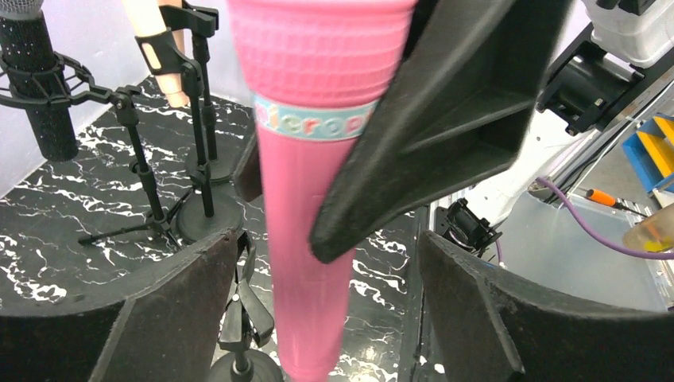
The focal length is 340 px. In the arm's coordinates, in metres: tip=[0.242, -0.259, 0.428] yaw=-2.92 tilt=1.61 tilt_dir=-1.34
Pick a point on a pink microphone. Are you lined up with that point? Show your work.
Pink microphone: at (319, 47)
Spot straight below the gripper: (325, 235)
Error right in the picture ≈ -0.017 m
Error up in the picture ≈ -0.017 m (as if seen from straight overhead; perspective puts the point's pixel above the landing spot)
Picture right, in the arm's axes = (cos(yaw), sin(yaw)) = (cos(-2.92), sin(-2.92)) = (-0.976, -0.220)
Picture up, in the arm's axes = (-sin(yaw), cos(yaw)) = (0.220, -0.976)
Move = error right * picture right + error up * picture up = -0.017 * (-0.976, -0.220) + (-0.017) * (0.220, -0.976) = (0.013, 0.020) m
Goal = tip + move = (0.242, -0.259) + (0.013, 0.020) = (0.255, -0.239) m
Distance to move = sqrt(0.013^2 + 0.020^2) = 0.024 m
Lined up (within 0.02 m)? 0.024 >= 0.02, so no
